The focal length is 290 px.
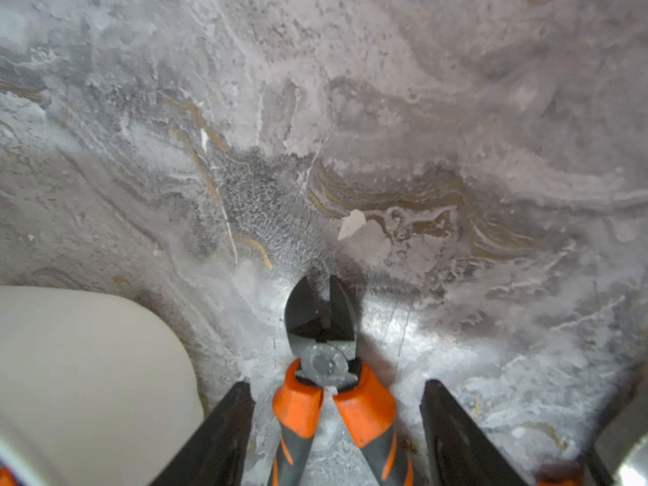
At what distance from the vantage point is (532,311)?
9.7cm

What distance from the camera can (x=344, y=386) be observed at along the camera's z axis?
110 millimetres

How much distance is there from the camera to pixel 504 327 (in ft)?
0.33

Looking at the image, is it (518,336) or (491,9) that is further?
(518,336)

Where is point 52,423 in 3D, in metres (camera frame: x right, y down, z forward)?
(-0.078, 0.049, 0.091)

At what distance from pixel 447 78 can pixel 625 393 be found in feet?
0.39

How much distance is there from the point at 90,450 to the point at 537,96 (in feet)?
0.54

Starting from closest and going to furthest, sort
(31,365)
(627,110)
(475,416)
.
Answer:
(627,110) < (31,365) < (475,416)

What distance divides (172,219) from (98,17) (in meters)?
0.07

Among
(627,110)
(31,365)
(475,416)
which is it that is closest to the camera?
(627,110)

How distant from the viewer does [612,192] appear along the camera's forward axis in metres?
0.08

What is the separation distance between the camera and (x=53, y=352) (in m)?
0.10

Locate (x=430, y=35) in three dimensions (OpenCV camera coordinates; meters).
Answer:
(0.031, -0.056, 0.080)

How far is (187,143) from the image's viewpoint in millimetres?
111

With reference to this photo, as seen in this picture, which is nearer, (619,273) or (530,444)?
(619,273)

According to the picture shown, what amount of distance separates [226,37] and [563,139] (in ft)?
0.35

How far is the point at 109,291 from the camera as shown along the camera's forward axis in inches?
5.74

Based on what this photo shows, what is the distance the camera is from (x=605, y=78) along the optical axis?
7.3 centimetres

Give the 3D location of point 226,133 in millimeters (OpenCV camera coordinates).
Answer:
(-34, -37, 106)

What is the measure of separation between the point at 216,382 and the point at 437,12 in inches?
6.46

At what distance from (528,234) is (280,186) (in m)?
0.09

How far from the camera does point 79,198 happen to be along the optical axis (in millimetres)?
133
